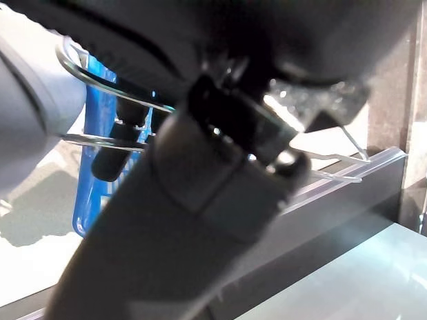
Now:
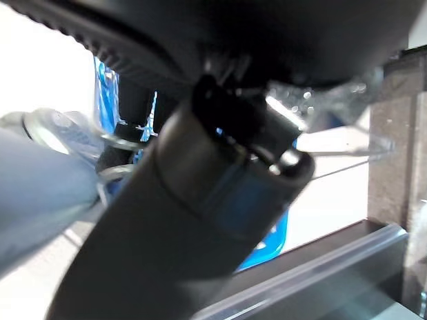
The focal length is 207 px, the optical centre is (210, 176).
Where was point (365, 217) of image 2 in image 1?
[365, 147]
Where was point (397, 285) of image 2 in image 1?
[395, 207]
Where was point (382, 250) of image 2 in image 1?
[380, 171]
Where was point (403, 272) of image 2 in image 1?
[402, 194]
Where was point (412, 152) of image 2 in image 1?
[413, 69]
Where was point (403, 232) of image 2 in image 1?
[402, 153]
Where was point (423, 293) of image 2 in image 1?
[421, 215]
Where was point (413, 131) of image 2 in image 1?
[414, 46]
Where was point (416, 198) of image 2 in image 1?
[416, 118]
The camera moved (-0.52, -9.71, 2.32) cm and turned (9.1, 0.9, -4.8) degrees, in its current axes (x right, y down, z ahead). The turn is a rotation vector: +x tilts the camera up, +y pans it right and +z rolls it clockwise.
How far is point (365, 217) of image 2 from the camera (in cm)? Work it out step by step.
In image 1: (365, 147)
Lens distortion: small
Without the rotation = (365, 147) rotated by (-9.1, -0.9, 4.8) degrees = (360, 193)
Disparity in y = 193 - 217 = -24 px
Pixels from centre = 193 - 176 = 17 px
Depth = (focal length × move down - pixels from centre × move ahead) / disparity = (207 × (-9.71) - 17 × 2.32) / (-24) = (-2009.97 - 39.44) / (-24) = -2049.41 / (-24) = 85.4 cm
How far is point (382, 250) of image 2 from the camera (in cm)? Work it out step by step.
In image 1: (380, 171)
Lens distortion: small
Without the rotation = (380, 171) rotated by (-9.1, -0.9, 4.8) degrees = (375, 218)
Disparity in y = 218 - 250 = -32 px
Pixels from centre = 218 - 176 = 42 px
Depth = (focal length × move down - pixels from centre × move ahead) / disparity = (207 × (-9.71) - 42 × 2.32) / (-32) = (-2009.97 - 97.44) / (-32) = -2107.41 / (-32) = 65.9 cm
